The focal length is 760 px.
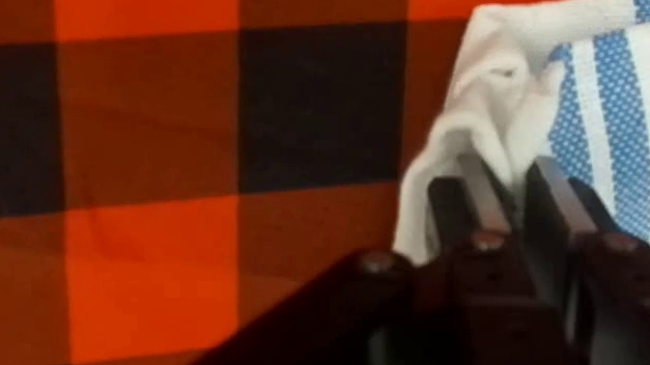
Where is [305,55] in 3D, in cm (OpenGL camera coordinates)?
(-0.5, 3.0, -17.9)

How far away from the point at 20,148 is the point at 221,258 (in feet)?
0.175

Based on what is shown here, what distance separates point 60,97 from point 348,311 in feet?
0.324

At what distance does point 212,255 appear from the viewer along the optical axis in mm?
192

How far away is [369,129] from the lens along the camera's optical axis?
18.6cm

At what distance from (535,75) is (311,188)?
2.42 inches

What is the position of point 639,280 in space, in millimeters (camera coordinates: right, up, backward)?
(49, -15, -118)

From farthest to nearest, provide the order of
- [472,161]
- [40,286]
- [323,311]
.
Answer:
[40,286]
[472,161]
[323,311]

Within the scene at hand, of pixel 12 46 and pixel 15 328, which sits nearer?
pixel 12 46

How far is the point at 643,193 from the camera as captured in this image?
0.631 ft

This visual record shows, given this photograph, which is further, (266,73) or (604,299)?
(266,73)

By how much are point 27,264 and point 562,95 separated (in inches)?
5.30

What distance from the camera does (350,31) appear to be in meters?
0.178

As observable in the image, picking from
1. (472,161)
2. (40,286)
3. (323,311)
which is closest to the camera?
(323,311)

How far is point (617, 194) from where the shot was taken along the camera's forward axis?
0.628 feet

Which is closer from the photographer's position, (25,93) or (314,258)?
(25,93)

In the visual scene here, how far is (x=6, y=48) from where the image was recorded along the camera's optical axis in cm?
17.1

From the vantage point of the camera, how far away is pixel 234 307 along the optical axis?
197 mm

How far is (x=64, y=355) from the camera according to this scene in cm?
19.6

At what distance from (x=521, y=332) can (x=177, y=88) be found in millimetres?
107

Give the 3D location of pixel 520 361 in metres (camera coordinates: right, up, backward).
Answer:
(0.024, -0.022, -0.093)

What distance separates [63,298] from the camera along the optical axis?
0.626 ft

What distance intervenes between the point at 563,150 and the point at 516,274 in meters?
0.074
